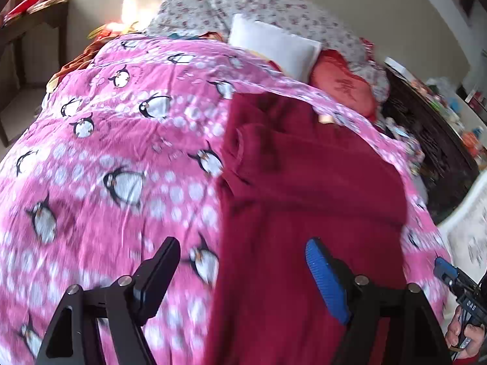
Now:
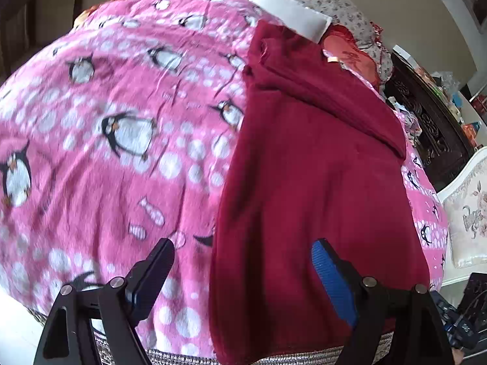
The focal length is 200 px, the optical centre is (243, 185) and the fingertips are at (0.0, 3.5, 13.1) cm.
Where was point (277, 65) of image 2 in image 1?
[256, 173]
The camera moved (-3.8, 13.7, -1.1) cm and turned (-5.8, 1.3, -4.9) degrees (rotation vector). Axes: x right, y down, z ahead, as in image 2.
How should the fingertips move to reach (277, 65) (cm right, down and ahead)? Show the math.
In image 1: (256, 173)
Lens distortion: too large to triangulate
Estimated depth ~ 24.8 cm
Right of the camera ~ 4.9 cm
Down from the camera ~ -17.4 cm
Offset = (right, down, depth) - fingertips = (4.9, -17.4, 24.8) - (0.0, 3.5, 13.1) = (4.9, -20.9, 11.7) cm
Between the fingers? no
